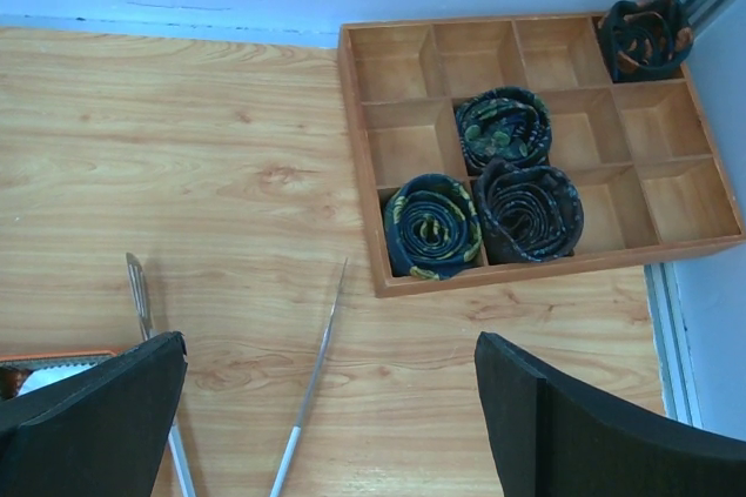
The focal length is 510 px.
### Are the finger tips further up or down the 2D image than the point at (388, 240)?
In the 2D image, the finger tips appear further down.

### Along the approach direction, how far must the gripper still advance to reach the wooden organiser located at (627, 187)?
29.7 centimetres forward.

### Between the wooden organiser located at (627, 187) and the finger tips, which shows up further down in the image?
In the image, the finger tips appear further down.

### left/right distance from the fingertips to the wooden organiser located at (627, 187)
My estimate is 27.2 centimetres right.

